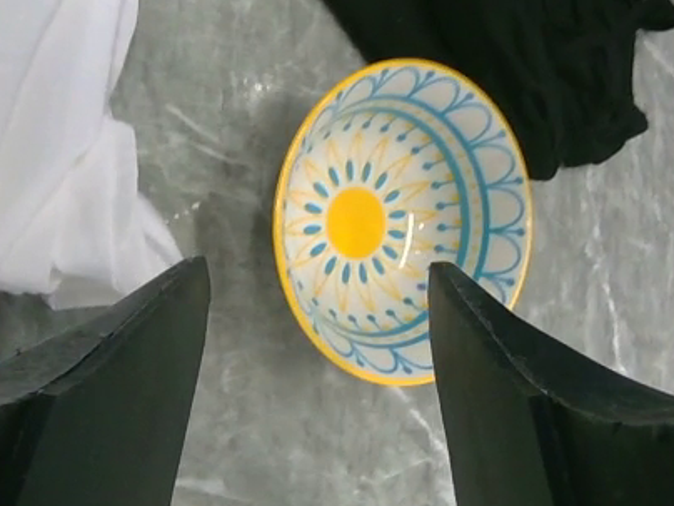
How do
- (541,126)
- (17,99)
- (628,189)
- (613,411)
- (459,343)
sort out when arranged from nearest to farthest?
(613,411) → (459,343) → (17,99) → (541,126) → (628,189)

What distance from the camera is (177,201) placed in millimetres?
252

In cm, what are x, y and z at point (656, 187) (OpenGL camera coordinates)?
(21.1, 4.3, -42.9)

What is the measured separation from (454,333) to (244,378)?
169 millimetres

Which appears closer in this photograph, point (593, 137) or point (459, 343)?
point (459, 343)

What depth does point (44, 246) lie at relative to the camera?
0.598 feet

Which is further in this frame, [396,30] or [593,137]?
[593,137]

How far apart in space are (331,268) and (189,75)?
0.10m

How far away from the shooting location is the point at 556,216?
37.4 cm

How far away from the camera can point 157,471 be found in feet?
0.38

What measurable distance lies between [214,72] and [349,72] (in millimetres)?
66

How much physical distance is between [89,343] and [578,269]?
0.34 metres

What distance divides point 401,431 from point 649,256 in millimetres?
220

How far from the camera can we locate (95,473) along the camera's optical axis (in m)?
0.09

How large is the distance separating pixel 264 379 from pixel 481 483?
0.18m

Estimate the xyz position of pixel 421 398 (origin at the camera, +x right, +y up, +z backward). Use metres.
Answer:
(0.041, -0.070, -0.325)

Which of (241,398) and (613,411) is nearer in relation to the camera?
(613,411)

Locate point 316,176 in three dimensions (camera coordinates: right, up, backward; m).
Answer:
(-0.009, 0.032, -0.271)

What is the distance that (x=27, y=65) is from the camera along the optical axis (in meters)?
0.19

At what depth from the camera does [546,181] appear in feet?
1.13

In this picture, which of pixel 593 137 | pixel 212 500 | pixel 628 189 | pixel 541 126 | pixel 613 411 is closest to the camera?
pixel 613 411

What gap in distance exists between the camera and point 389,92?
9.97 inches

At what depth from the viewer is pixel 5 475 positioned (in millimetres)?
65
